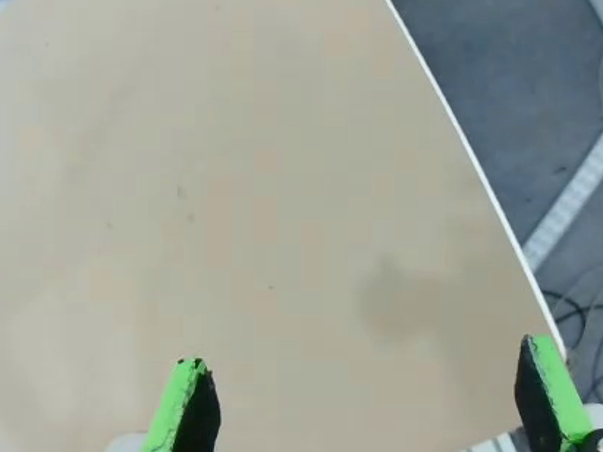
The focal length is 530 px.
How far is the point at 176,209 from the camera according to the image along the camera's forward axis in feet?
1.457

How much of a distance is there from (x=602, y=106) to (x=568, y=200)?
24.0cm

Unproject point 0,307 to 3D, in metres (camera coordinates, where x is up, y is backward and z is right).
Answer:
(-0.084, -0.495, -0.319)

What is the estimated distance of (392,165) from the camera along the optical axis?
403mm

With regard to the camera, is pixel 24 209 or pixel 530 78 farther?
pixel 530 78

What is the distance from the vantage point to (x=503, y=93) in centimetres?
110.9

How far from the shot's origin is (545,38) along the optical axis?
3.560 feet

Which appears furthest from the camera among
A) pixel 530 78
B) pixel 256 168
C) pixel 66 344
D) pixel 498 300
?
pixel 530 78

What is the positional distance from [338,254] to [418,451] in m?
0.174

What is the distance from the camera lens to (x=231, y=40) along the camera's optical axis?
43.5cm

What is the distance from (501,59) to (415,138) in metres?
0.859

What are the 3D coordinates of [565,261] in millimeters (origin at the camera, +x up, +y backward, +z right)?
(-78, -1057, 574)

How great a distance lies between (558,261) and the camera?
3.480ft

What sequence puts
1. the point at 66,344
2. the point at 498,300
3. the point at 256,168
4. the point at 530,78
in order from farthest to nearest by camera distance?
the point at 530,78 > the point at 66,344 > the point at 256,168 > the point at 498,300

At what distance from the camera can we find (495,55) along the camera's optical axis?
1115 millimetres

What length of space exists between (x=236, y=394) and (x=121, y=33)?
34.4 centimetres

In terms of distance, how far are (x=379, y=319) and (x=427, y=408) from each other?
0.273 feet

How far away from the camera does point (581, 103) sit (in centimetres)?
106.4

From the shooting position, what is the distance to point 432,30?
1151 millimetres

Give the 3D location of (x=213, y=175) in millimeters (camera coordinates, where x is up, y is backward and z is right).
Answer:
(42, -437, -73)

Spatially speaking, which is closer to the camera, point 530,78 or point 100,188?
point 100,188

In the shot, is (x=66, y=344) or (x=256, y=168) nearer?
(x=256, y=168)

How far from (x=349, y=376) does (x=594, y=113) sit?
972mm
